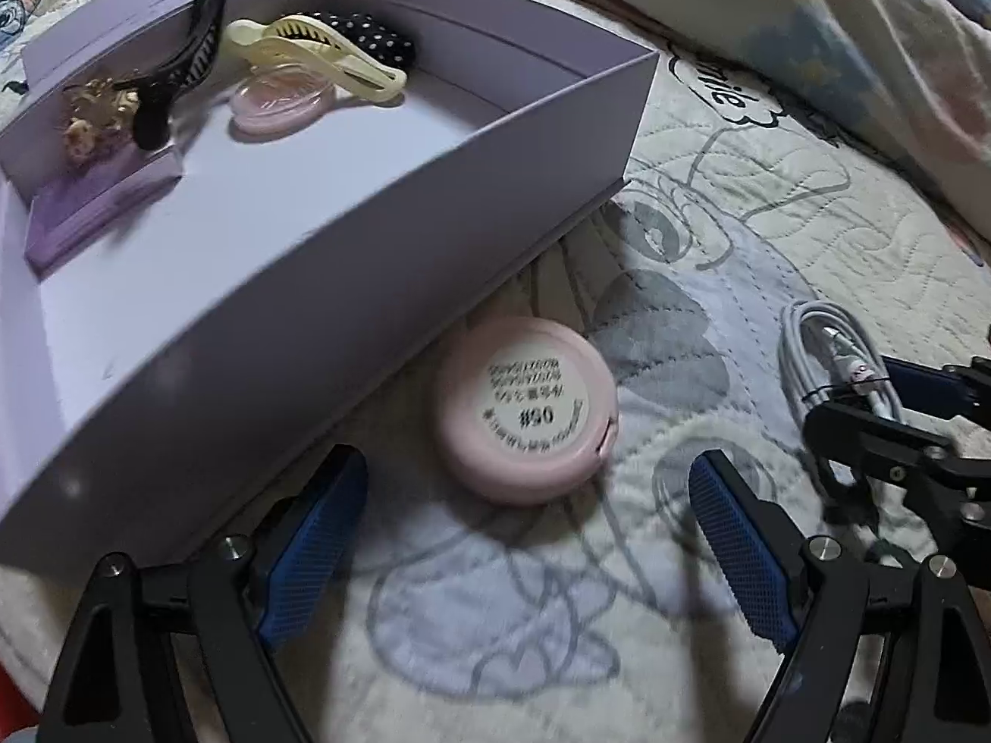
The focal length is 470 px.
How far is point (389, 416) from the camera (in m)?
0.122
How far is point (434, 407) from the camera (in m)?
0.112
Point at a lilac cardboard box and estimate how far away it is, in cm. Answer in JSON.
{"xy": [128, 392], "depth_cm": 5.4}
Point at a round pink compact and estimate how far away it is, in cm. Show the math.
Position in the image: (528, 402)
Edge pixels: (527, 318), (527, 504)
Apparent span = 504 - 318 = 186 px
Physical span ≈ 4.8 cm
Depth = focal length · physical span / apparent span = 470 · 4.8 / 186 = 12.1 cm
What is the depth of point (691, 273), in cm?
17.5
